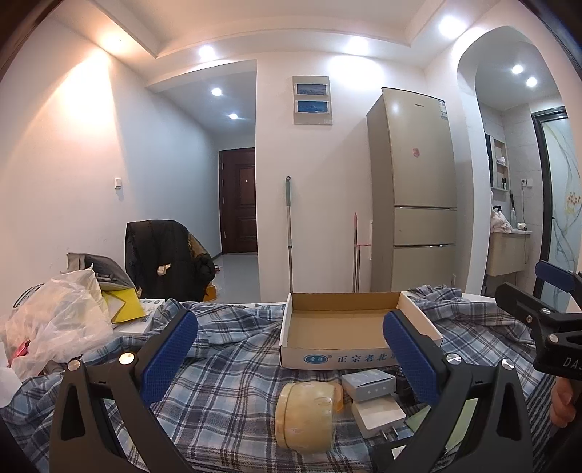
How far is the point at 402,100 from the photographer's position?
3.646ft

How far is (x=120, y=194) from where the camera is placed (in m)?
1.540

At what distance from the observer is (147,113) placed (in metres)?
1.747

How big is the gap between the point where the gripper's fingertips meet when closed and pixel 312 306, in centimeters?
32.7

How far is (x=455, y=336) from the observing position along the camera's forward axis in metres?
0.300

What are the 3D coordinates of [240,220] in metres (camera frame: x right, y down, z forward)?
(-1.015, -0.502, 4.392)

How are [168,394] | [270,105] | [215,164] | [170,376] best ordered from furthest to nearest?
[215,164], [270,105], [168,394], [170,376]

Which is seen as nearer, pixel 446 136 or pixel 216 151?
pixel 446 136

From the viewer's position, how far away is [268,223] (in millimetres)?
1778

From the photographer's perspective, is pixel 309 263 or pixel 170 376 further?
pixel 309 263

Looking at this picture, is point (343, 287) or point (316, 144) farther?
point (343, 287)

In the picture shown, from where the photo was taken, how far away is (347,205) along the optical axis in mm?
1727

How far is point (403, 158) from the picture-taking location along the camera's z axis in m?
1.189

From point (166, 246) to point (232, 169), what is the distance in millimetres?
3325

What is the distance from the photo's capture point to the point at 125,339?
0.224 meters

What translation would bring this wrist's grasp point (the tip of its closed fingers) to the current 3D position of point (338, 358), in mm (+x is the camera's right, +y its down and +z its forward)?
(62, 112, 130)

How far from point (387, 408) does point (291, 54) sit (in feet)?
7.731

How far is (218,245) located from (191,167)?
1.784 meters

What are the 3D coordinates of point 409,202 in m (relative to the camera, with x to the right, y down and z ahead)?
(0.738, -0.267, 1.237)

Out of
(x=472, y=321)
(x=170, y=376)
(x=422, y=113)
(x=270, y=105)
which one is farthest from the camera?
(x=270, y=105)

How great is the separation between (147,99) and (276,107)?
4.924ft

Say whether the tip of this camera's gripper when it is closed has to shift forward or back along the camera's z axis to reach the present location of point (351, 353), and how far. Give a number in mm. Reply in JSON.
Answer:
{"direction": "forward", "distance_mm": 127}

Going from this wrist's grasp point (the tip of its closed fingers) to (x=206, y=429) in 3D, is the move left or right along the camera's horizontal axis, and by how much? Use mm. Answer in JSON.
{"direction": "left", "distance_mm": 88}

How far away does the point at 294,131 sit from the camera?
1.653 m

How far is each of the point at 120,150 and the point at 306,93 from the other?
5.689 ft

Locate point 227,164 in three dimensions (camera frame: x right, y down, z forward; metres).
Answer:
(-1.293, -1.654, 4.229)

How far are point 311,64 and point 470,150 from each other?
1534 millimetres
